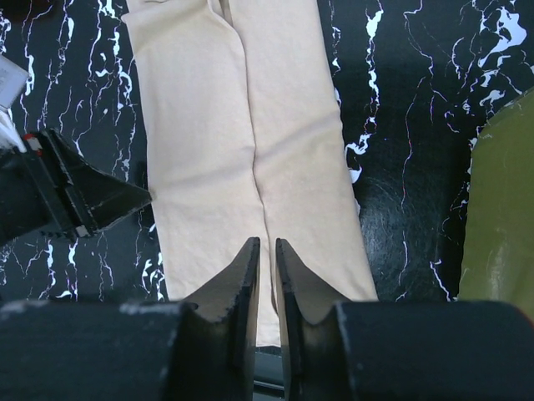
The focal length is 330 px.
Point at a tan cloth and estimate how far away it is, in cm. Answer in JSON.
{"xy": [242, 112], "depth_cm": 35.6}
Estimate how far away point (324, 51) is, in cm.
34.0
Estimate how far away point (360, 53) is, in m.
0.34
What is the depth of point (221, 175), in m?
0.36
